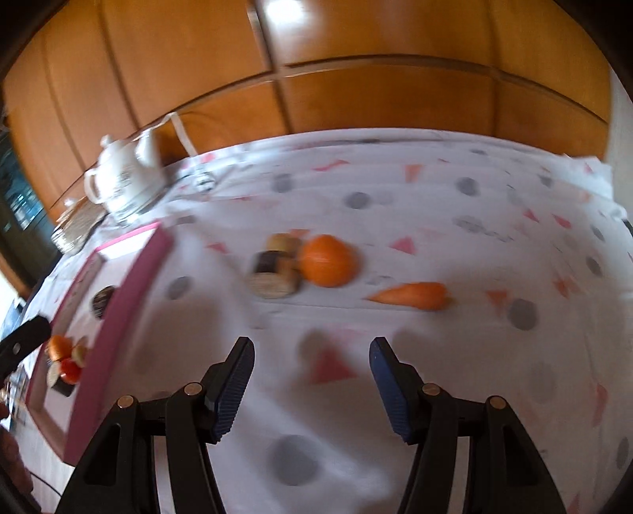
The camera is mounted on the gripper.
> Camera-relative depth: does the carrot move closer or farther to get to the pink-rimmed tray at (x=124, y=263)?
farther
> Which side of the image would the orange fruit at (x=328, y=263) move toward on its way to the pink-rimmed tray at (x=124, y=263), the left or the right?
left
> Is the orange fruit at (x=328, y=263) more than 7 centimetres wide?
no
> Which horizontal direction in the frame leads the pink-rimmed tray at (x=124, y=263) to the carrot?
right
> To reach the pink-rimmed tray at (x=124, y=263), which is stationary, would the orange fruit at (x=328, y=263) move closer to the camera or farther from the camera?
farther
